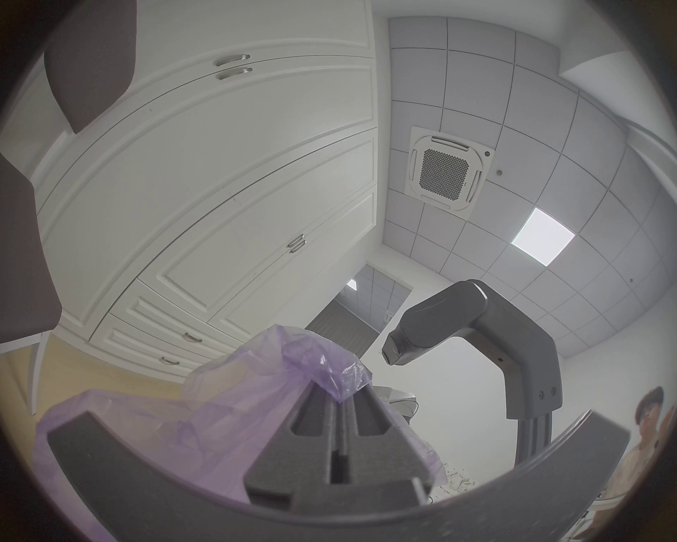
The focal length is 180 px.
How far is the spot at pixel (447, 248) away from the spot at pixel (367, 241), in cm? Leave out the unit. 120
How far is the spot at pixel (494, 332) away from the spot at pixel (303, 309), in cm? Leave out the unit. 248
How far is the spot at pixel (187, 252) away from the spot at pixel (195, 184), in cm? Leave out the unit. 24
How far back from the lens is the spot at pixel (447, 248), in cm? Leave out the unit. 236
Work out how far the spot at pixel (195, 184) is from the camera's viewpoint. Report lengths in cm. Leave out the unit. 45
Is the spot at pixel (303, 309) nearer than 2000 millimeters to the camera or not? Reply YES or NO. NO
